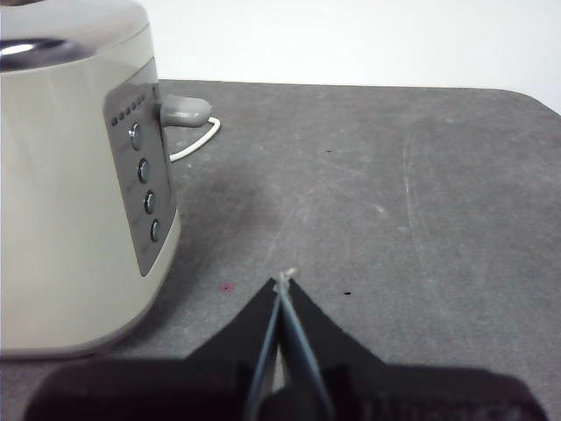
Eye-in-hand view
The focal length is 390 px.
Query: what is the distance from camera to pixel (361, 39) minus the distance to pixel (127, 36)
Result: ~47.8 cm.
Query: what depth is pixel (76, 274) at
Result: ~19.8 cm.
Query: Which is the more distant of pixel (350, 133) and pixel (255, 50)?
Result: Pixel (255, 50).
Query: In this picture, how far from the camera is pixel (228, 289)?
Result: ~29.2 cm.
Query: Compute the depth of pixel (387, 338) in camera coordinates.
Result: ~25.9 cm.
